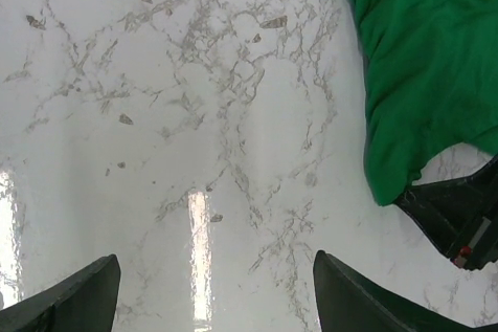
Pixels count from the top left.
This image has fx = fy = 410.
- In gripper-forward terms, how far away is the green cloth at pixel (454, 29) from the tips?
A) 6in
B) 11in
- B
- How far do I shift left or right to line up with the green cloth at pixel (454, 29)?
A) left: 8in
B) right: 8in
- B
